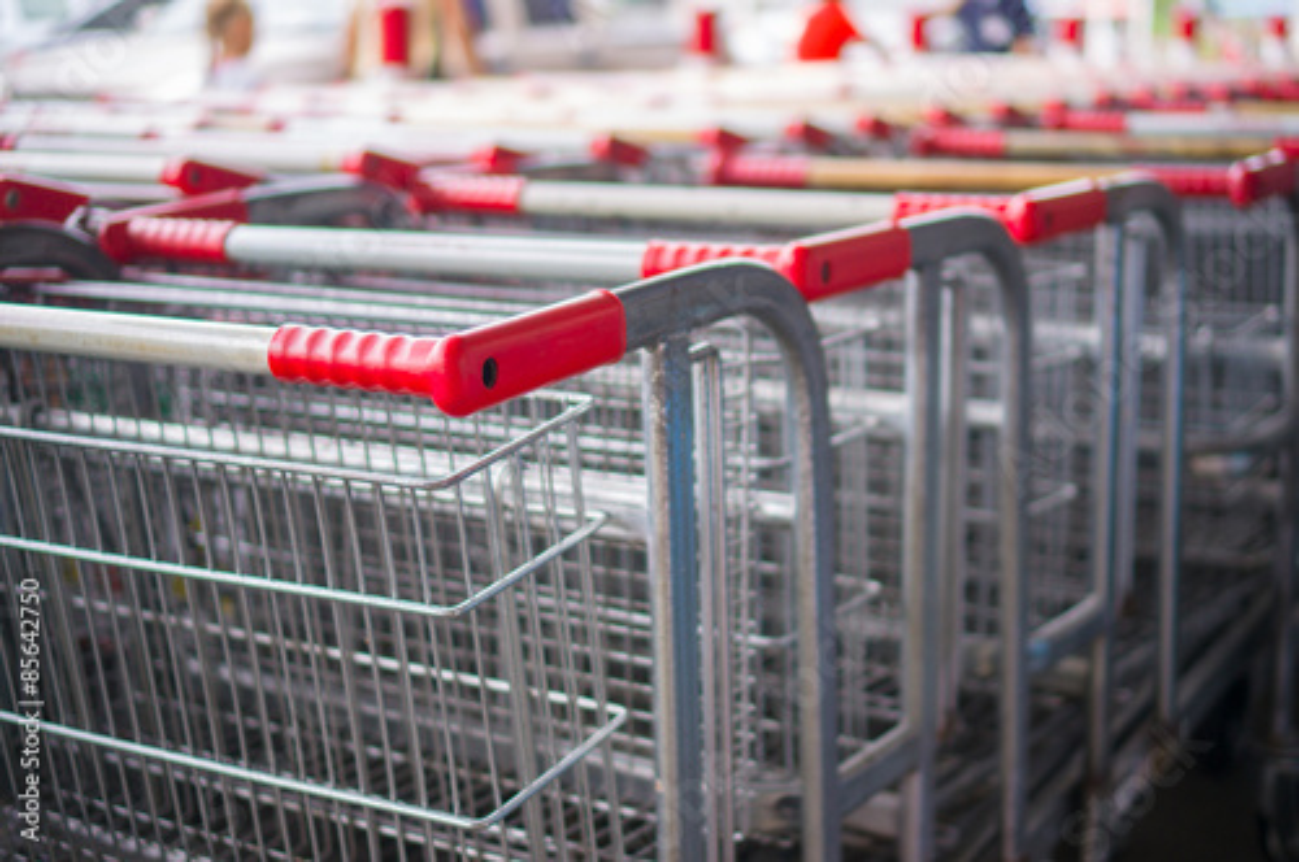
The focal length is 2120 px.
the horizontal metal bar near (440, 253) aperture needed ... 0.03m
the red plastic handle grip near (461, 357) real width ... 0.05m
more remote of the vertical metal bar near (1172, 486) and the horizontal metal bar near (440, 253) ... the vertical metal bar
